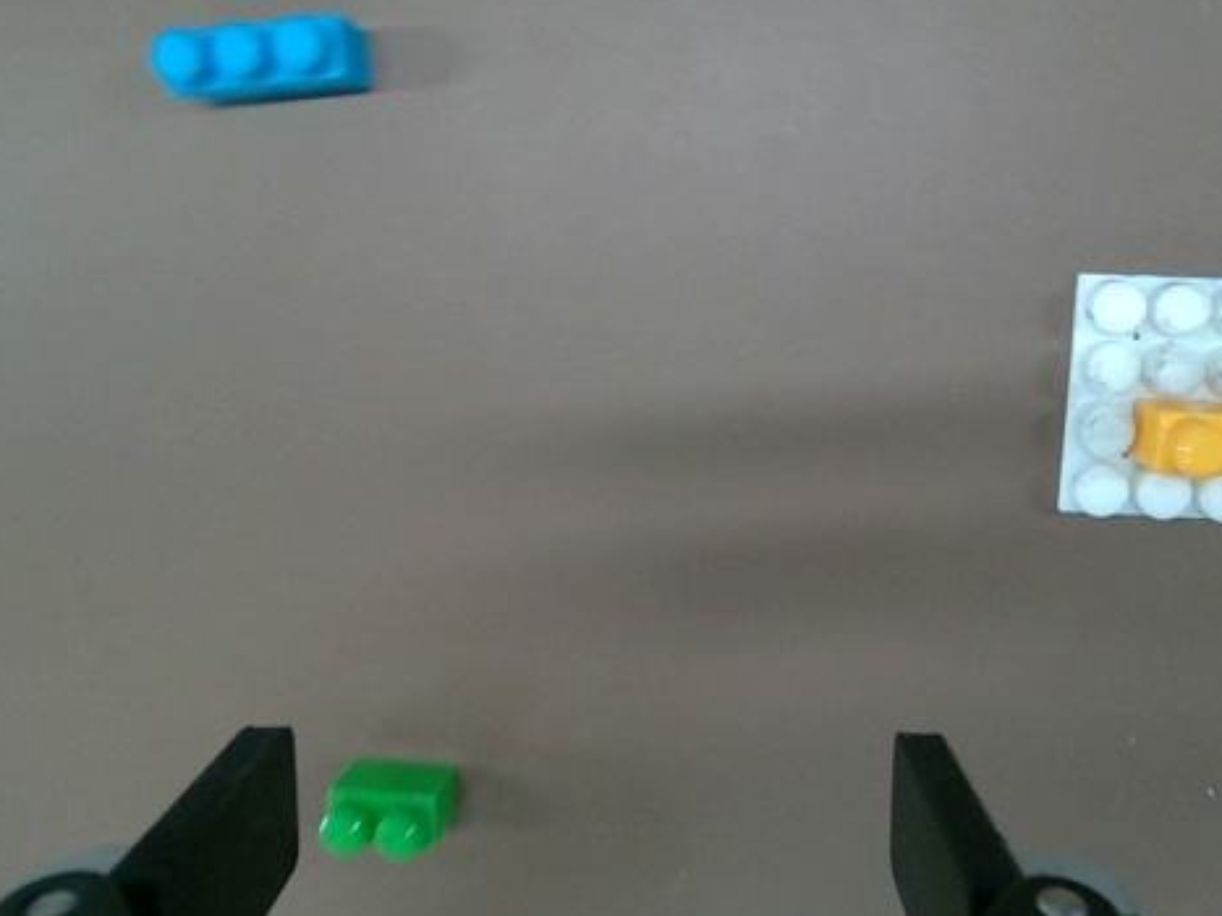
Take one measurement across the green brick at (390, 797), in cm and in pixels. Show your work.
Actual size ≈ 5.3 cm
Edges: (386, 856), (394, 760)
Apparent size = √((394 - 386)² + (856 - 760)²) = 96 px
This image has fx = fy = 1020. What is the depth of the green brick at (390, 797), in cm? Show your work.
Distance = focal length × actual size / apparent size = 1020 × 5.3 / 96 = 56.3 cm
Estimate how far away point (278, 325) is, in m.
0.565
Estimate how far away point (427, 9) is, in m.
0.527
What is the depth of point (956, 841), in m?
0.117
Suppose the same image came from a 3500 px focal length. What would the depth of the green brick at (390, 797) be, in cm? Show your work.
Distance = focal length × actual size / apparent size = 3500 × 5.3 / 96 = 193.2 cm
